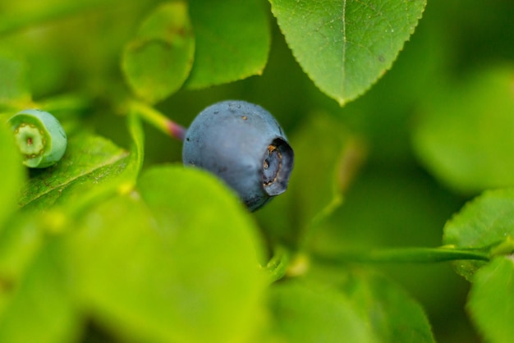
the blueberry at (240,149) depth ... 6 centimetres
width across the green leaf at (172,261) ... 1 centimetre
est. distance the unripe green berry at (39,137) to the plant stem at (404,255) ... 3 centimetres
true distance the green leaf at (172,261) to the blueberry at (240,149) ... 1 centimetre
